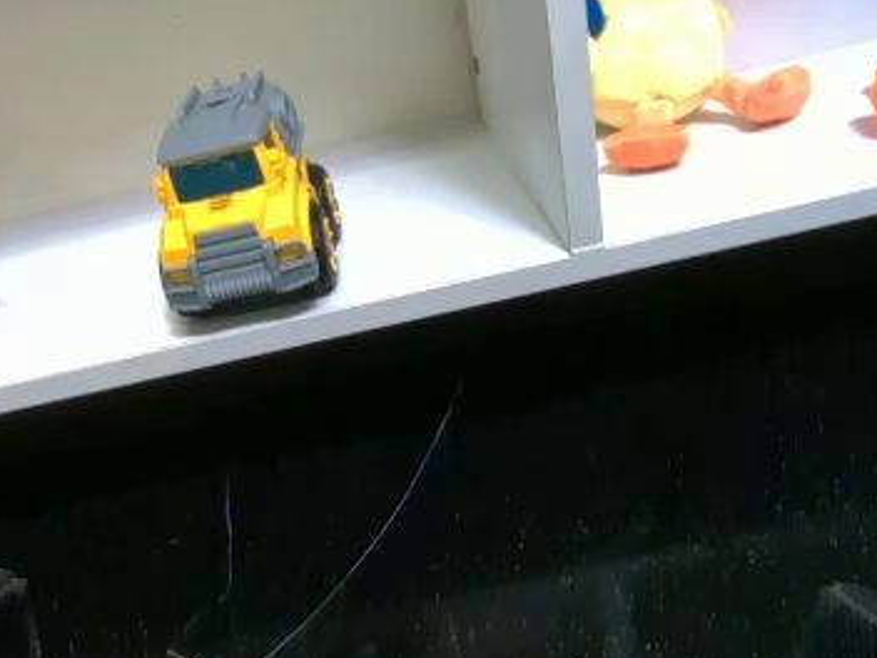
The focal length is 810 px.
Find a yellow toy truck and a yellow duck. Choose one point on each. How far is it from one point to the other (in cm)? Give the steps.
Yellow toy truck: at (250, 235), depth ≈ 28.1 cm
Yellow duck: at (661, 73), depth ≈ 33.7 cm
Gap in the image plane ≈ 18.2 cm
Depth gap = 33.7 - 28.1 = 5.6 cm
Straight-line distance = sqrt(gap in the image plane^2 + depth gap^2) = sqrt(18.2^2 + 5.6^2) = 19.0 cm
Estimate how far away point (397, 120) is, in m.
0.456
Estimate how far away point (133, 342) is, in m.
0.314
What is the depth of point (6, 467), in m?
0.440
